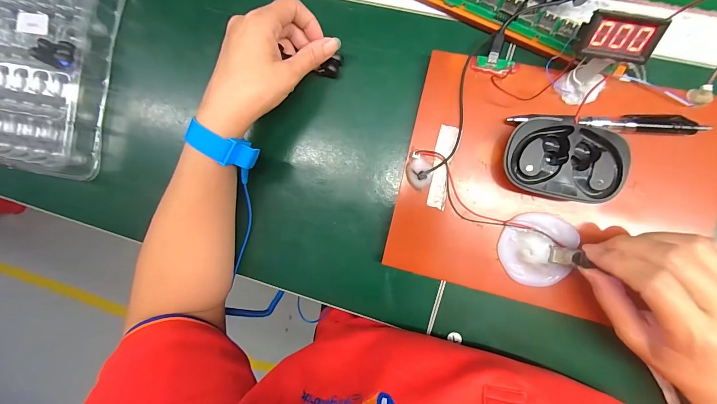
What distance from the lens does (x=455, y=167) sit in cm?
28.2

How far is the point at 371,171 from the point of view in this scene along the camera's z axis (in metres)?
0.309

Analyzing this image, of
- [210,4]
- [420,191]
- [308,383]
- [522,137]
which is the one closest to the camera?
[308,383]

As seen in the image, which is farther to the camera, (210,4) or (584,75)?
(210,4)

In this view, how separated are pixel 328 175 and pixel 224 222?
10.8 cm

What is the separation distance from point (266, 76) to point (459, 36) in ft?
0.589

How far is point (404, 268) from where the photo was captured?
0.293 metres

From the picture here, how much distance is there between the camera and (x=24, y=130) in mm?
339

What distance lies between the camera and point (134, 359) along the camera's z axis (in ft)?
0.770

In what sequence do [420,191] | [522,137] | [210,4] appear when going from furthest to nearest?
[210,4] > [420,191] > [522,137]

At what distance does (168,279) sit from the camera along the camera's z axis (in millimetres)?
268

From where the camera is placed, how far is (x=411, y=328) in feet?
0.993

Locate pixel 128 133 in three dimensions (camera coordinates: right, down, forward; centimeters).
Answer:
(-27.2, -8.1, 36.8)

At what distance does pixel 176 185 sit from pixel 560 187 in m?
0.314

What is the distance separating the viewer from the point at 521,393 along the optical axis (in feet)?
0.712

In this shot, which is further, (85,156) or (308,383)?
(85,156)

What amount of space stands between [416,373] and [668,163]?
263 mm

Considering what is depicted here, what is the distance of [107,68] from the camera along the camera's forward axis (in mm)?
343

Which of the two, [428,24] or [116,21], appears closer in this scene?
[428,24]

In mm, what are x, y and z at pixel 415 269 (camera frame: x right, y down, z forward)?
(54, 64, 292)

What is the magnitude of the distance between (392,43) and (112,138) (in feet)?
1.083

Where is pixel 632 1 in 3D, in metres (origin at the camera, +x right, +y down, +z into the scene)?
(0.238, -0.174, 0.271)

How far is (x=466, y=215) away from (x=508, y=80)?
4.88 inches
